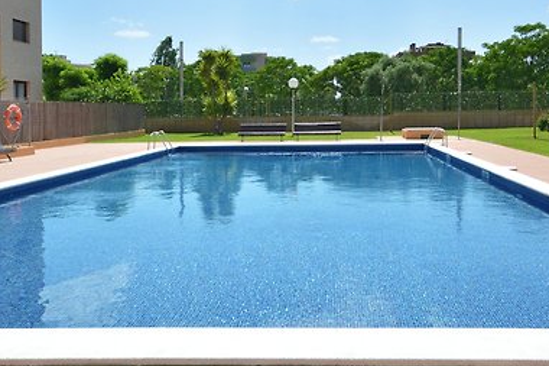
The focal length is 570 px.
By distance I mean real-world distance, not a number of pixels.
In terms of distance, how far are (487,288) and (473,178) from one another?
26.0ft

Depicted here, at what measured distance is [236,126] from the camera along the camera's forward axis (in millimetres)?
32039

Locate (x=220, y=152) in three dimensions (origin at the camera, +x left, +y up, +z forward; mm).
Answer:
(1791, 1094, 19697)

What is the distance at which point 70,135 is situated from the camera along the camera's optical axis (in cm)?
2285

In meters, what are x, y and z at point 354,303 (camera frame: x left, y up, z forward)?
(-0.71, -1.02, 5.08)

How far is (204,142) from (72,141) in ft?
16.4

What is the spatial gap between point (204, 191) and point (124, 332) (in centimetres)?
833

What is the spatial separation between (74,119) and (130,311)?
19631 millimetres

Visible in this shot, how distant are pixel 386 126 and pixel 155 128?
1330 centimetres

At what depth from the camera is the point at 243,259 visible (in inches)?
262

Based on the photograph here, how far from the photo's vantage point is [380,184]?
40.4ft

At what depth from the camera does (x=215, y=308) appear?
16.7 ft

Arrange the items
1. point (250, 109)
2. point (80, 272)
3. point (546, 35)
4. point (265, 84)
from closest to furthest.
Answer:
point (80, 272) < point (250, 109) < point (546, 35) < point (265, 84)

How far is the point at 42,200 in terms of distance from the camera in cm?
1098

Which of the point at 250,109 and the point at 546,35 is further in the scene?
the point at 546,35

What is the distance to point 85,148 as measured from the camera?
21130 mm

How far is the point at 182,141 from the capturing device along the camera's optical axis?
83.1 ft

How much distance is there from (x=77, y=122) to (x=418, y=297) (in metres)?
20.7

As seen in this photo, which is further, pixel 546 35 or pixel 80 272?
pixel 546 35

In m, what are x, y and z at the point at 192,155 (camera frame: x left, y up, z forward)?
(2.66, 0.98, 19.33)

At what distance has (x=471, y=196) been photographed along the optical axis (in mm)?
10532

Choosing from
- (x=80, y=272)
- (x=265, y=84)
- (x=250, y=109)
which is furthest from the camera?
(x=265, y=84)
